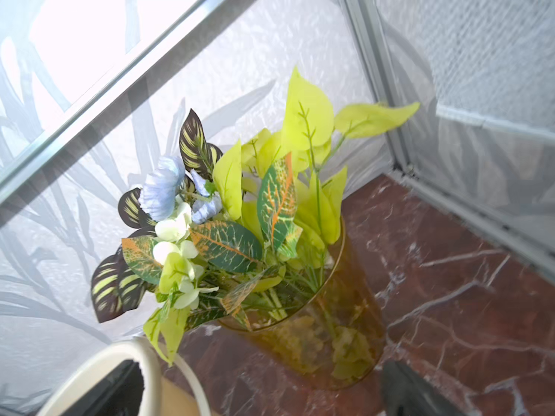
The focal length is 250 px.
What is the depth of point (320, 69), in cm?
43.4
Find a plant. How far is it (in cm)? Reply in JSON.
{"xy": [239, 240], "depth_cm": 23.1}
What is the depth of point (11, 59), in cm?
36.6
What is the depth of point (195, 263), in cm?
22.7
